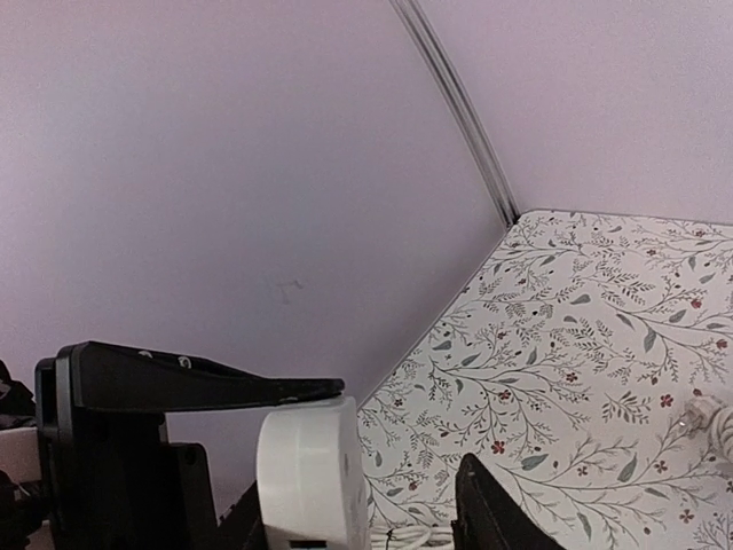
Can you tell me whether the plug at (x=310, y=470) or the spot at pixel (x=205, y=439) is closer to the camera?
The plug at (x=310, y=470).
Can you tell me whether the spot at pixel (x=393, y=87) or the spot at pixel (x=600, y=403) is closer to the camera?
The spot at pixel (x=600, y=403).
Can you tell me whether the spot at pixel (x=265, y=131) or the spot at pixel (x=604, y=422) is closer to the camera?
The spot at pixel (x=604, y=422).
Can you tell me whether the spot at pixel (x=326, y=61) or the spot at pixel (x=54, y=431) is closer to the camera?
The spot at pixel (x=54, y=431).
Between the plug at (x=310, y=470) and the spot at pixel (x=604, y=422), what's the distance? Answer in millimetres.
425 millimeters.
